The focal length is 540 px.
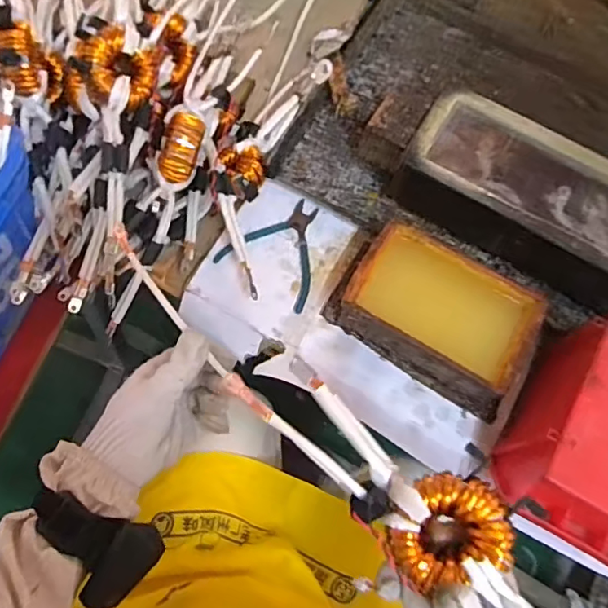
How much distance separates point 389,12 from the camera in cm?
87.6

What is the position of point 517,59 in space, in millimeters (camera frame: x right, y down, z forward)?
(309, -355, 904)

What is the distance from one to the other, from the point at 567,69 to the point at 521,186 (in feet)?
1.126

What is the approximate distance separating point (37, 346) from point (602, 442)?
648 mm

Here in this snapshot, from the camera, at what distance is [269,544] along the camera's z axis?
0.574 meters

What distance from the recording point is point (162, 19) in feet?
2.032

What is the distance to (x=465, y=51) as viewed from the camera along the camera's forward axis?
2.903 ft

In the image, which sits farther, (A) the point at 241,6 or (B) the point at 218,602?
(A) the point at 241,6

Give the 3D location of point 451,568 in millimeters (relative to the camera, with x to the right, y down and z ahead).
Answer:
(91, 167, 333)

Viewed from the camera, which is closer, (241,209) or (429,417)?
(429,417)

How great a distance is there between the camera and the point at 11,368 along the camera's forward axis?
2.127 feet

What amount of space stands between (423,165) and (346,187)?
0.371 feet

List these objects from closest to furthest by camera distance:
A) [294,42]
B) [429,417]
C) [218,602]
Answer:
[218,602], [429,417], [294,42]

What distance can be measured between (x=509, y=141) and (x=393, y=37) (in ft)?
0.903

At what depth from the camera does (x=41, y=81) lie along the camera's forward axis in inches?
24.79

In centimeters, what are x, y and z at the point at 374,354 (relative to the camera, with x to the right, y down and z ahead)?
(8.1, 6.5, 66.5)

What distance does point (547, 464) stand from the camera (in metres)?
0.525

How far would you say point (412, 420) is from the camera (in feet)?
2.057

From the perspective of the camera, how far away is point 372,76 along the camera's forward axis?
0.839 meters

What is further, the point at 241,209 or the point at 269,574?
the point at 241,209

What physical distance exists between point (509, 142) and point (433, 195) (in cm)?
10.7

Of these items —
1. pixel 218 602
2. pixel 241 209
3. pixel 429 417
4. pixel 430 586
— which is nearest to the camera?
pixel 430 586

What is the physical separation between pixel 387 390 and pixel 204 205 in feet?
1.067
